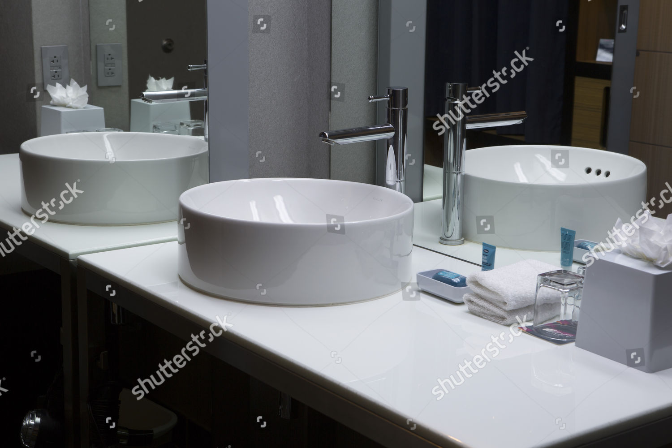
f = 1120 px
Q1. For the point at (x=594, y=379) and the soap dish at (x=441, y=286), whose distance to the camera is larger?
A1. soap dish at (x=441, y=286)

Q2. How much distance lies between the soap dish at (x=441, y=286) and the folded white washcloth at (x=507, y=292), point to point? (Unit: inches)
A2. 5.2

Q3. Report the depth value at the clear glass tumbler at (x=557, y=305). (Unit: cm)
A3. 162.4

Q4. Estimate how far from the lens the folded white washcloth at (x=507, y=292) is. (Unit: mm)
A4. 1599

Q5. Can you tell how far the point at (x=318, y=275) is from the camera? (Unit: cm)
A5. 165.7

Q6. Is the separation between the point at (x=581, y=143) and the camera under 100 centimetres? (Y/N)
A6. N

